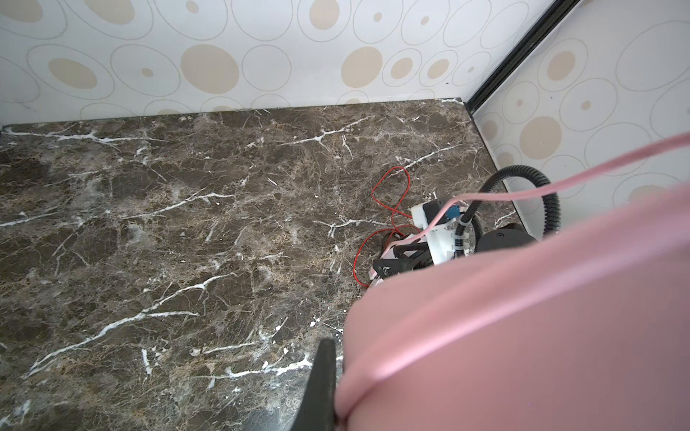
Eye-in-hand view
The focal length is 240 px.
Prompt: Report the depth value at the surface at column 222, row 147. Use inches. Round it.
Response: About 21in from the camera.

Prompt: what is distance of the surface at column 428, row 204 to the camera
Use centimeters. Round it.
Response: 33cm.

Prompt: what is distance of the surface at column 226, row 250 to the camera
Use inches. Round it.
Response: Somewhere near 19in.

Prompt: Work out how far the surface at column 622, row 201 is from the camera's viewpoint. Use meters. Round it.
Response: 0.52m, roughly.

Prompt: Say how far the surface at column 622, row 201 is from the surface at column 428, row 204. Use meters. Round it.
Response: Straight line: 0.53m.

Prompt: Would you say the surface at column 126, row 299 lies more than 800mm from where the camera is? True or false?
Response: False

